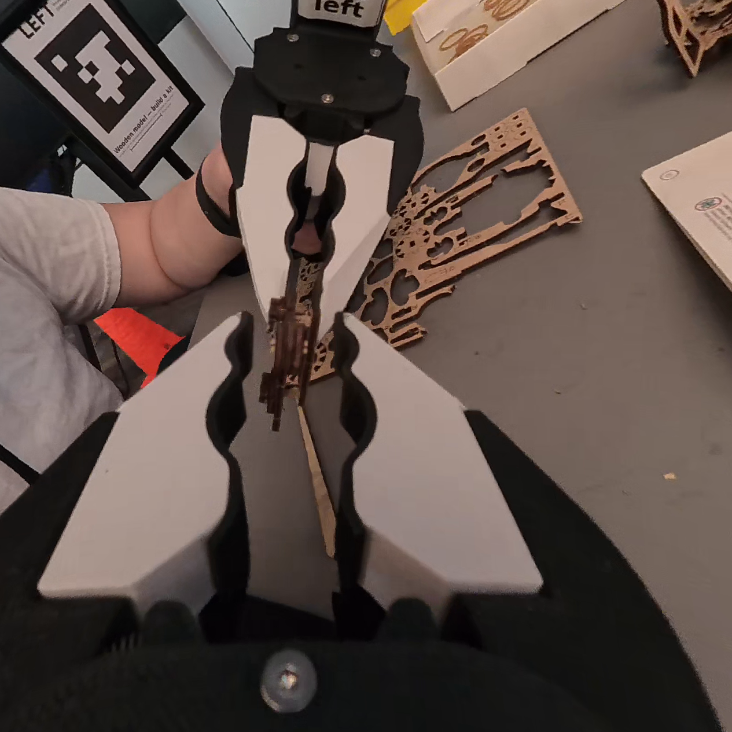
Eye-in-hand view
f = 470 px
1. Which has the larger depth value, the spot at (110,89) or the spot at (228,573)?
The spot at (110,89), I'd say.
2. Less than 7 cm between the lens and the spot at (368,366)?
no
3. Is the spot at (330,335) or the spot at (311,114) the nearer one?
Closer: the spot at (311,114)
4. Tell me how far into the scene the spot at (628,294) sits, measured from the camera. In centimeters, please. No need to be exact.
Depth: 21 cm.
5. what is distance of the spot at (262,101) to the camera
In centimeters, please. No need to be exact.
Somewhere near 20 cm.
